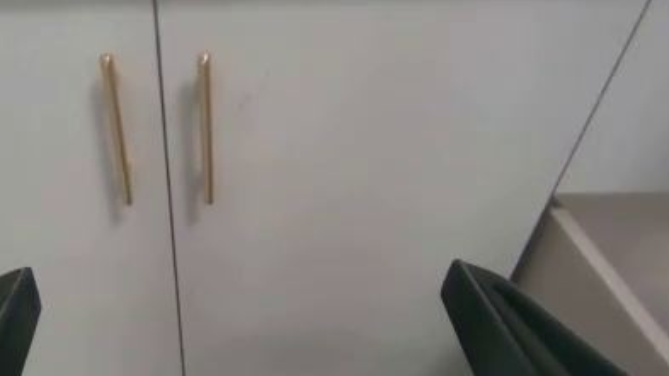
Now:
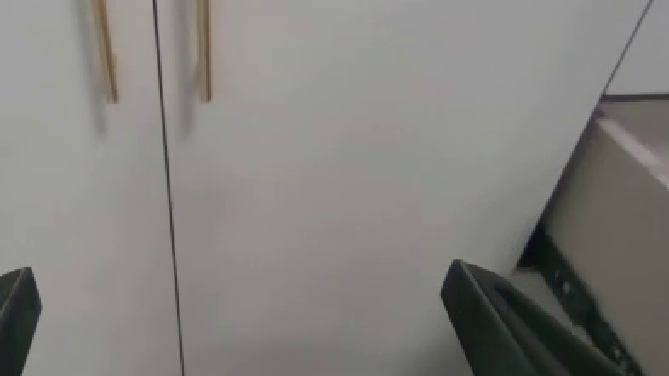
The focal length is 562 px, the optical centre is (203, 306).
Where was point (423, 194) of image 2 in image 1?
[401, 268]
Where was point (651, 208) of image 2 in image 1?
[595, 293]
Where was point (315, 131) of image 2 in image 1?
[304, 219]
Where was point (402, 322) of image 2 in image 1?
[386, 371]
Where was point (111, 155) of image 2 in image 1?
[124, 239]
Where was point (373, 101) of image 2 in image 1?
[355, 195]
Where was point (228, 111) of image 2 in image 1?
[228, 204]
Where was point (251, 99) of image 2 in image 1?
[247, 195]
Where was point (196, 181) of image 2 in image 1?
[199, 258]
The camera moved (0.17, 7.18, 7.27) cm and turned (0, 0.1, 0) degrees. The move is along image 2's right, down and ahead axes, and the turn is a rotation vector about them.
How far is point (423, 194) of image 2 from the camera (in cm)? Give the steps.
Match in image 1: (401, 268)
Lens distortion: small
Corrected for the turn = (401, 268) rotated by (0, -0.1, 0) degrees = (400, 268)
Shift in y = 268 − 194 = 74 px
Pixels from centre = 268 − 306 = -38 px
Depth = (focal length × move down − pixels from centre × move ahead) ÷ shift = (562 × 7.18 − (-38) × 7.27) ÷ 74 = (4035.16 − (-276.26)) ÷ 74 = 4311.42 ÷ 74 = 58.3 cm
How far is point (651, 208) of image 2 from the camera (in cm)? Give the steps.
Match in image 1: (595, 293)
Lens distortion: small
Corrected for the turn = (595, 293) rotated by (0, -0.1, 0) degrees = (594, 293)
Shift in y = 293 − 208 = 85 px
Pixels from centre = 293 − 306 = -13 px
Depth = (focal length × move down − pixels from centre × move ahead) ÷ shift = (562 × 7.18 − (-13) × 7.27) ÷ 85 = (4035.16 − (-94.51)) ÷ 85 = 4129.67 ÷ 85 = 48.6 cm
